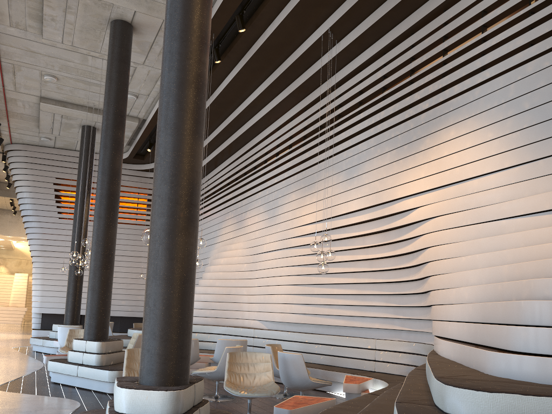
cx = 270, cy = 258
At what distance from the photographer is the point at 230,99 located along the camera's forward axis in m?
10.3

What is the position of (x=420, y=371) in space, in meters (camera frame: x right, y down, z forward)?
(1.55, 1.17, 4.94)

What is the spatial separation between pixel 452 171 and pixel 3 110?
1159 cm

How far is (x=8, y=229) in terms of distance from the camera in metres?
25.8

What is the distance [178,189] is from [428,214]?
3.58 metres

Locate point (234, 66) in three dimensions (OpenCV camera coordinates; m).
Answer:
(-0.70, -3.71, 9.17)

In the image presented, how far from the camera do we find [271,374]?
5.80m

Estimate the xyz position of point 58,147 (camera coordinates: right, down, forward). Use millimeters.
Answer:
(-6717, -3517, 15058)

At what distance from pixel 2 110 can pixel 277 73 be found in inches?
310

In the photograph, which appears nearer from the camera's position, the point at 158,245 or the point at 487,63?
the point at 158,245

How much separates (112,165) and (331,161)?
142 inches

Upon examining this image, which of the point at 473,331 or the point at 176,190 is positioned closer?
the point at 176,190

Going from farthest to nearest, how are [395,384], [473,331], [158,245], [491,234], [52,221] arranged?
[52,221] → [395,384] → [491,234] → [473,331] → [158,245]

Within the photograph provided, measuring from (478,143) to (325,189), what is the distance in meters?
3.15

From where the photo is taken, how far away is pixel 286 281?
9.23m

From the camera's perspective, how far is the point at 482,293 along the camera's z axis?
4458 mm

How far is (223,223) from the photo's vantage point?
1257cm

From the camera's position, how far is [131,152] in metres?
14.7

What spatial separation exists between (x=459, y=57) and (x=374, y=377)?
176 inches

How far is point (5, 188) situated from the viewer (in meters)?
19.9

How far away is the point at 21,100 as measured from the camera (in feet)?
38.2

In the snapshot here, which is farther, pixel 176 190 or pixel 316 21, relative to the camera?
pixel 316 21

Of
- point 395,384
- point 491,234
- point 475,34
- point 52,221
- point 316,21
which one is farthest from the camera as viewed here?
point 52,221
